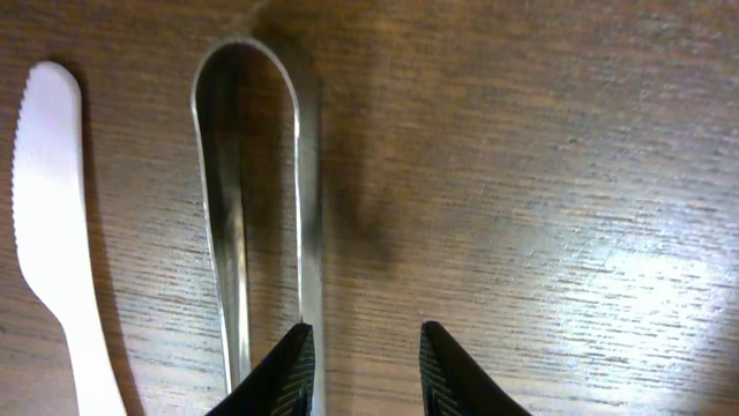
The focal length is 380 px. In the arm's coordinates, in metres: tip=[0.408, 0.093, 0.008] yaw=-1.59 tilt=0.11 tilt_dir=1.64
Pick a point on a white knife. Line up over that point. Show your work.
White knife: at (50, 223)
Spot straight below the gripper: (375, 292)
Error right in the picture ≈ -0.094 m
Error up in the picture ≈ 0.020 m
Picture right, in the arm's axes = (cos(yaw), sin(yaw)) = (cos(-1.59), sin(-1.59)) = (-0.019, -1.000)
Picture up, in the arm's axes = (-sin(yaw), cos(yaw)) = (1.000, -0.019)
Move = error right · picture right + error up · picture up = -0.094 · (-0.019, -1.000) + 0.020 · (1.000, -0.019) = (0.022, 0.094) m
Target = tip + move = (0.408, 0.093) + (0.022, 0.094) = (0.430, 0.187) m
Distance to move = √(0.022² + 0.094²) = 0.097 m
Lined up before moving (within 0.02 m)? 0.097 ≥ 0.02, so no
